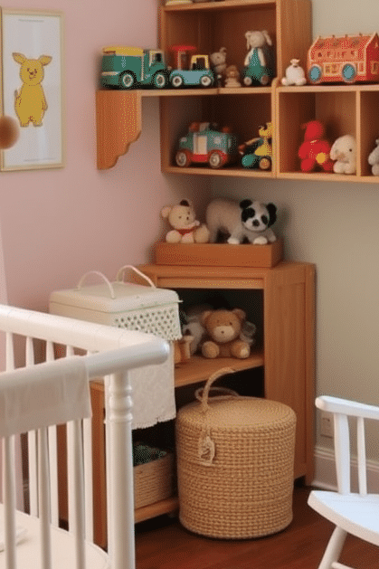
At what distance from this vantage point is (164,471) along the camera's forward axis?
3820 millimetres

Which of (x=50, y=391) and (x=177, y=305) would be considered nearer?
(x=50, y=391)

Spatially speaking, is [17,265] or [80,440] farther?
[17,265]

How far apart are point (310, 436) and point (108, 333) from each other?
193 cm

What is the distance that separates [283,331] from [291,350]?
0.28ft

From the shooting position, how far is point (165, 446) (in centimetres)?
408

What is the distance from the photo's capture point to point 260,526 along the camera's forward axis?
12.1 feet

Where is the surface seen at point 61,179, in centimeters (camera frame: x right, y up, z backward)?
(-40, 33, -381)

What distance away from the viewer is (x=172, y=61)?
4082mm

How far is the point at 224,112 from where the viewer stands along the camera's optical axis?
4281 millimetres

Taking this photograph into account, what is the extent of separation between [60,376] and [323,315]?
217 centimetres

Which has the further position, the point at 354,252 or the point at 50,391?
the point at 354,252

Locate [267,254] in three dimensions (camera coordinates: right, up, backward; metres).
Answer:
(0.25, 0.10, -3.96)

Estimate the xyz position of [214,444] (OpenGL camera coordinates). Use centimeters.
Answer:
(8, -48, -363)

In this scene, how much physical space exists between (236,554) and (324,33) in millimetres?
1671

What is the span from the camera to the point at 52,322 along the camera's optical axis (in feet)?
8.01

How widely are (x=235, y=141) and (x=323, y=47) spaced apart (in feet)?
1.78

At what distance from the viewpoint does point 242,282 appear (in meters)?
3.90

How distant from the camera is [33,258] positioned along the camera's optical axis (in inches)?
148

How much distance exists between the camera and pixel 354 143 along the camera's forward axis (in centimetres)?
370

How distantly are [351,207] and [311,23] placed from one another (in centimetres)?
62
